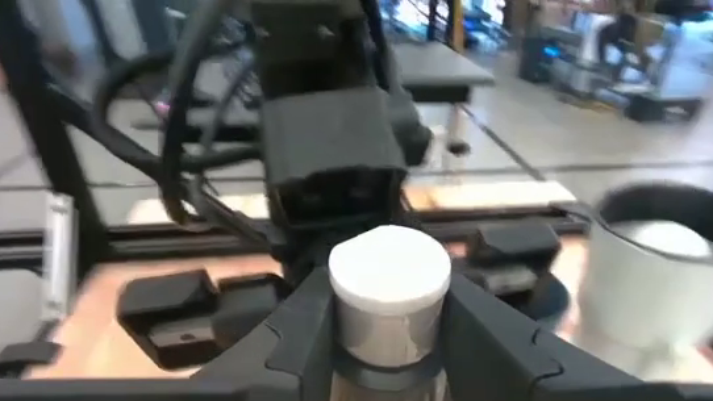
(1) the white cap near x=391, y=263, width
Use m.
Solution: Probably around 0.022 m.
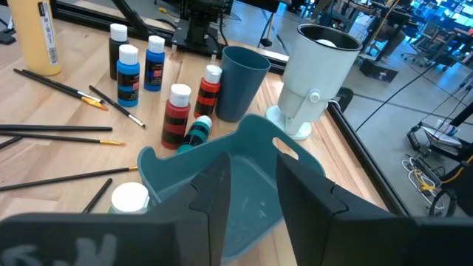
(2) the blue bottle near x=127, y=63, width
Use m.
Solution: Probably around 0.033 m.
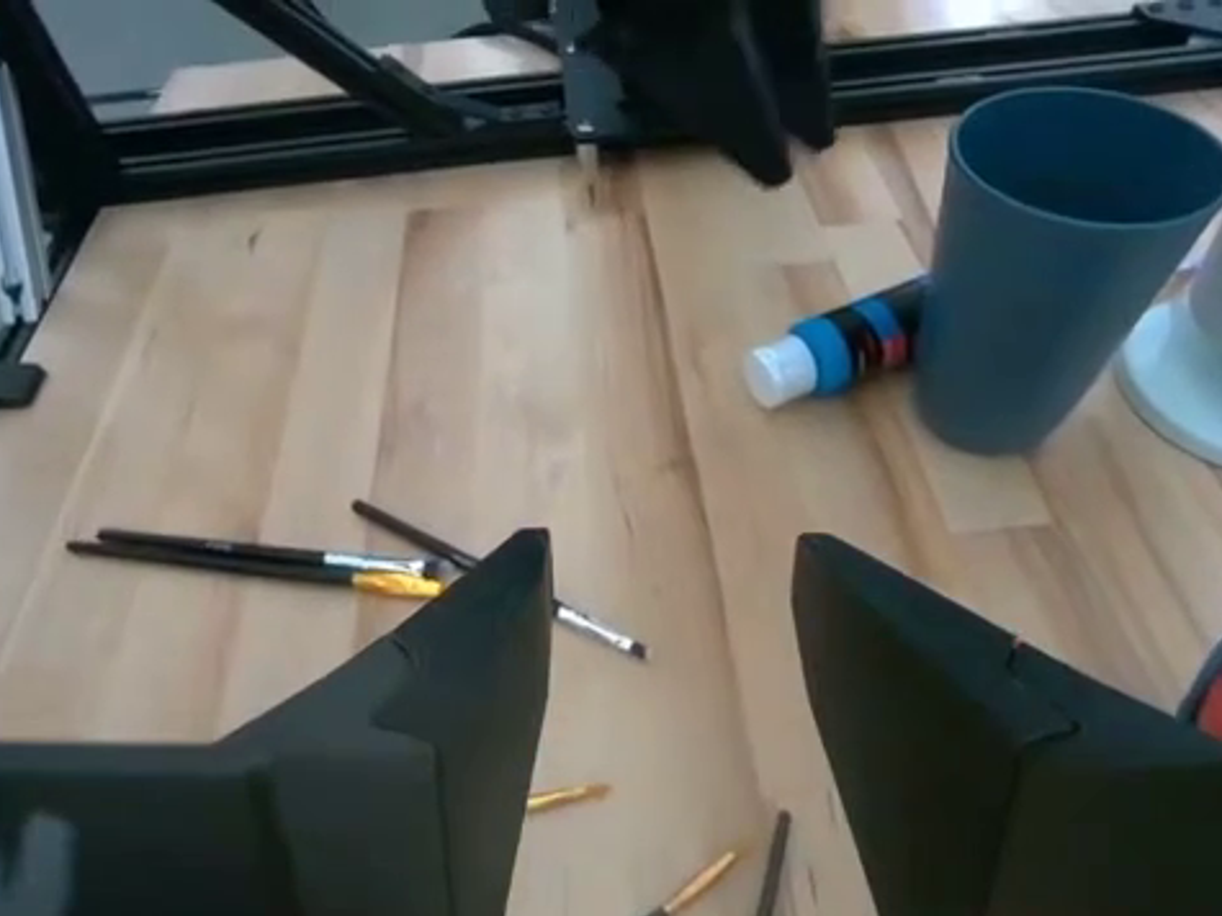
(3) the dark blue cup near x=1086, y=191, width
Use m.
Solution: Probably around 0.076 m.
